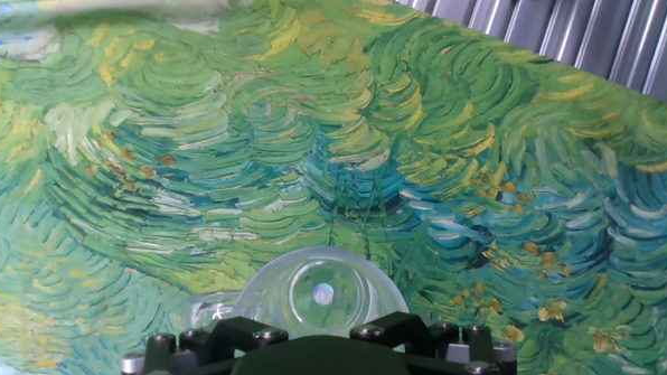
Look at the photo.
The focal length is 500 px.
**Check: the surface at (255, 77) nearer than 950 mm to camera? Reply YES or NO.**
YES.

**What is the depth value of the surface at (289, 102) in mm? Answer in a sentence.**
The distance from the camera to the surface at (289, 102) comes out to 500 mm.

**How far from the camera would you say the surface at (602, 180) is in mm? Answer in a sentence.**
Relative to the camera, the surface at (602, 180) sits at a depth of 529 mm.

